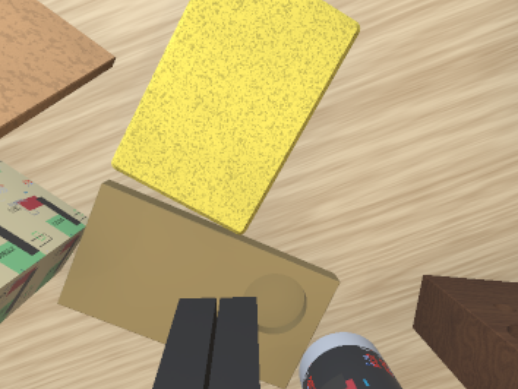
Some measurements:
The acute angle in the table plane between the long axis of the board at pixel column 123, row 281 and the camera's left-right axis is 24°.
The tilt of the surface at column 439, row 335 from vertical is 0°.
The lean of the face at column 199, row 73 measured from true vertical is 90°.
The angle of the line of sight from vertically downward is 10°.
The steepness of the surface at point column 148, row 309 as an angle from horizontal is 0°.
